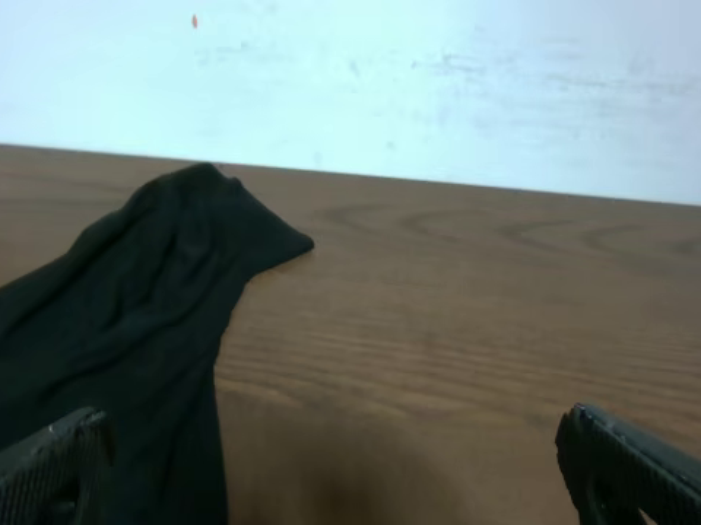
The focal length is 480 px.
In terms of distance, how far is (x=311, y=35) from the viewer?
0.52m

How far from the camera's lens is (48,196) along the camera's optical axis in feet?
1.71

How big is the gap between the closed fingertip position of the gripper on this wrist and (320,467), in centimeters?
23.1

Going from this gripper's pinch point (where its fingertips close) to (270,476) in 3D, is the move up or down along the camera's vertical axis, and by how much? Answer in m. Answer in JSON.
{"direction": "down", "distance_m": 0.101}

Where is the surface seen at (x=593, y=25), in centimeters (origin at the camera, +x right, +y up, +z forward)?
(25.5, 25.0, 50.2)

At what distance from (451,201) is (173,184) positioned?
32.7 cm

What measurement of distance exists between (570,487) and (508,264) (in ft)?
1.38

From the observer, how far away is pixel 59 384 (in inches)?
11.66

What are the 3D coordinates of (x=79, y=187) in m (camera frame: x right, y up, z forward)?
(-0.315, 0.087, 0.539)

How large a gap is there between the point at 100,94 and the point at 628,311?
2.063 feet

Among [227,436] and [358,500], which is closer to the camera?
[358,500]

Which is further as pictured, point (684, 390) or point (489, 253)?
point (489, 253)

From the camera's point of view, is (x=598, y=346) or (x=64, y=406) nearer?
(x=64, y=406)

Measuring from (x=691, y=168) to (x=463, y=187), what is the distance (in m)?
0.28

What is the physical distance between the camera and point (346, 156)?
603 millimetres

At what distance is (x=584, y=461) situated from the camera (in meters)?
0.09

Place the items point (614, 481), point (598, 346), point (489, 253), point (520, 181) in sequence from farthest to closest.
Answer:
point (520, 181)
point (489, 253)
point (598, 346)
point (614, 481)

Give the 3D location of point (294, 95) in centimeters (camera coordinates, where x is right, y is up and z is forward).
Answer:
(-6.7, 19.7, 55.7)

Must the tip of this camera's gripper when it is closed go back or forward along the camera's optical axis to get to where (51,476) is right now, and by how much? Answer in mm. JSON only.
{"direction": "back", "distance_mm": 21}

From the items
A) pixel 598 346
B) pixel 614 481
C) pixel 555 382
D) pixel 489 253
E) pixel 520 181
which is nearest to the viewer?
pixel 614 481

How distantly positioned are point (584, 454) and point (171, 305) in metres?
0.34

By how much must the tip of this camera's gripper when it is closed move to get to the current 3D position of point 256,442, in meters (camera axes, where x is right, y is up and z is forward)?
(-0.059, -0.086, 0.218)

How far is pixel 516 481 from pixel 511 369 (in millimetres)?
95

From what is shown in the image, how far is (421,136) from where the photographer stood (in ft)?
1.91

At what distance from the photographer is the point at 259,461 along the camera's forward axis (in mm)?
303

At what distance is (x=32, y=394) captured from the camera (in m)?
0.29

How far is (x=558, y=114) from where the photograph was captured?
0.56 meters
